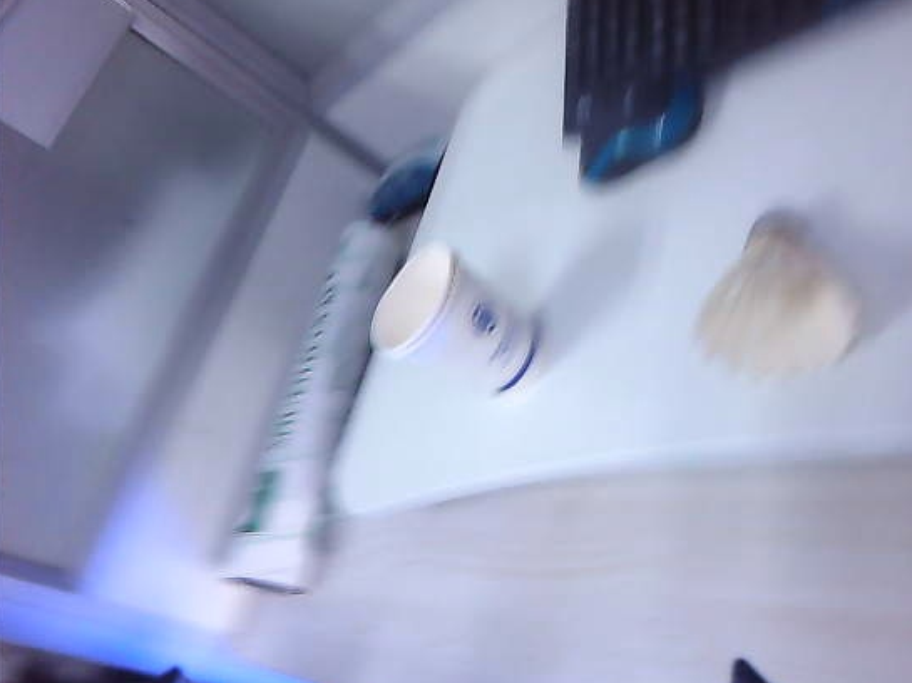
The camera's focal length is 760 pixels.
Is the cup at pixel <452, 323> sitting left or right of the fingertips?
left
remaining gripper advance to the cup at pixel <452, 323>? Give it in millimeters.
318
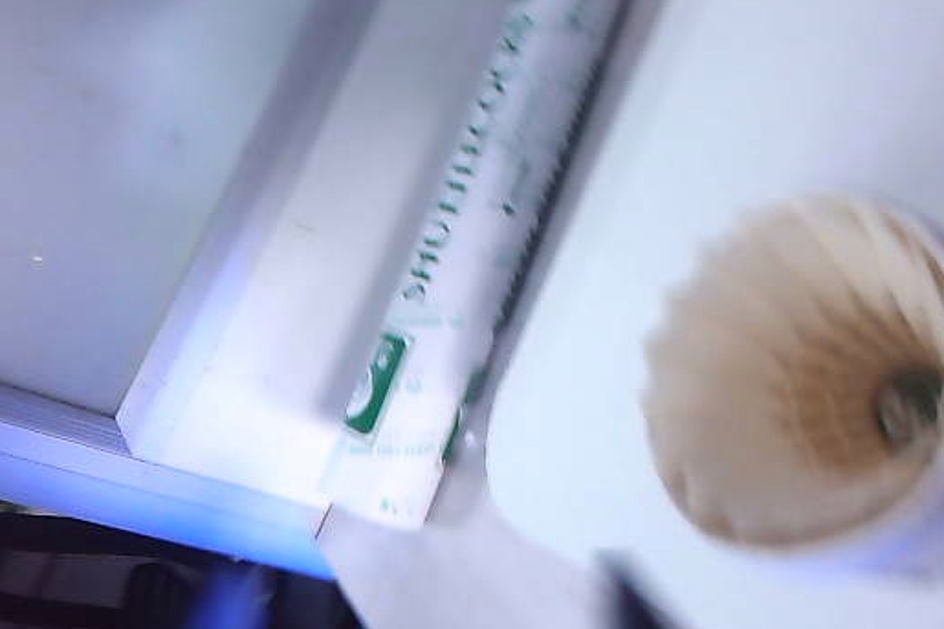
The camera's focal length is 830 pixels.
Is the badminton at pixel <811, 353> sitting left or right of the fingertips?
right
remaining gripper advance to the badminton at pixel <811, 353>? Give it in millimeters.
87
